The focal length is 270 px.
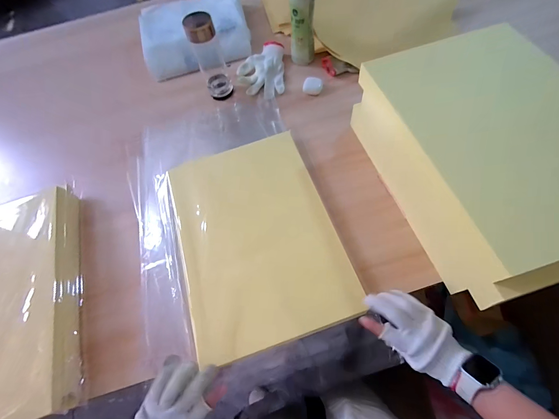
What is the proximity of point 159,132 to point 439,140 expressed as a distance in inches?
26.29

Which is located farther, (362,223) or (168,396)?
(362,223)

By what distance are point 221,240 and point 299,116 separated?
37.1cm

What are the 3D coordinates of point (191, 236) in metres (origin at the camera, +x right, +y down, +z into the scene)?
(-0.175, 0.055, 0.529)

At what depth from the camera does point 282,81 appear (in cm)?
71.3

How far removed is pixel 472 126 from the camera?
53.6 cm

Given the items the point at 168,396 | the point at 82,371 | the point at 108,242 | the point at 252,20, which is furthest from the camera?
the point at 252,20

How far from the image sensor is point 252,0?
884mm

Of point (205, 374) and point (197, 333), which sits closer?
point (205, 374)

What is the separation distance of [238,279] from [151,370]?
8.23 inches

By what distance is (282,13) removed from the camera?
827 millimetres

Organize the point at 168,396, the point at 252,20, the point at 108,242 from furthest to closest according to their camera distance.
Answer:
1. the point at 252,20
2. the point at 108,242
3. the point at 168,396

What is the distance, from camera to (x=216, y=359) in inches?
16.91

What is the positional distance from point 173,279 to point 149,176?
25.8 centimetres

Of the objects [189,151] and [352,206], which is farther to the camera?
[189,151]

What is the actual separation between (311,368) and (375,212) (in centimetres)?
31.6

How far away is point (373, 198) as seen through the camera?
1.825 feet

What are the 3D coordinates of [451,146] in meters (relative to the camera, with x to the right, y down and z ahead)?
(0.372, -0.137, 0.574)

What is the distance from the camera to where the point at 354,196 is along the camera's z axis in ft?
1.846

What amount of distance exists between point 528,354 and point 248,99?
3.572 ft

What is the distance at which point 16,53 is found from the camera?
0.891 m

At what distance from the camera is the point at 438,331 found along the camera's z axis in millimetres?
392

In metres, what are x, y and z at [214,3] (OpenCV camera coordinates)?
(-0.207, -0.652, 0.837)
